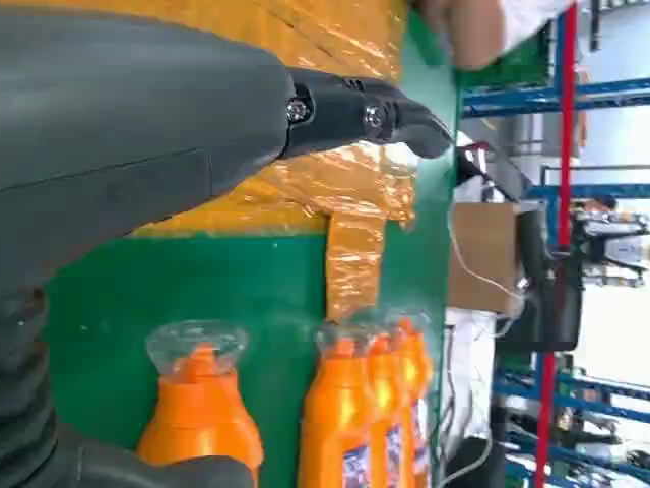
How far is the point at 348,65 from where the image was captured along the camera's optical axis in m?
0.467

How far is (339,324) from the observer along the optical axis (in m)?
0.476

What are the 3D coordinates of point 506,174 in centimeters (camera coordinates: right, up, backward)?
(35.5, 13.6, -83.8)

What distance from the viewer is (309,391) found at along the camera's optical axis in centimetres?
43.9

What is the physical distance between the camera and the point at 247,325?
0.375 metres

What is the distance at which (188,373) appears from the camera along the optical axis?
0.924ft

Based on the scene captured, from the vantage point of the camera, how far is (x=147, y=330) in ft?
0.966

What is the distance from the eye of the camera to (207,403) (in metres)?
0.283

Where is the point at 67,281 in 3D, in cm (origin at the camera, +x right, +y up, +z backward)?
(-14.4, -2.1, -24.8)

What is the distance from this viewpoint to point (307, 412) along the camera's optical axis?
43.0 centimetres

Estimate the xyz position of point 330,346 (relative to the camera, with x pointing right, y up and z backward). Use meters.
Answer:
(0.006, -0.103, -0.438)

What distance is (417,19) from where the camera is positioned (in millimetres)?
610
